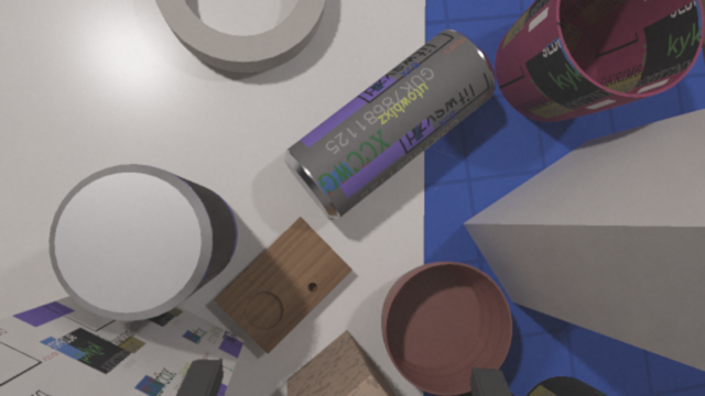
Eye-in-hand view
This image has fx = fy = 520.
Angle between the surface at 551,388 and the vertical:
0°
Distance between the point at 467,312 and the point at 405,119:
142 mm
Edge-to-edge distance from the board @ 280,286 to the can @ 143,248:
10 mm
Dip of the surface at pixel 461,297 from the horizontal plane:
0°
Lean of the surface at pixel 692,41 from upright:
0°
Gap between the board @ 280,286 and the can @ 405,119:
12 mm
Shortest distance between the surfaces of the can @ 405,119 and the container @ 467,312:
53 mm
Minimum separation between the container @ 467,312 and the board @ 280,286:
27 mm
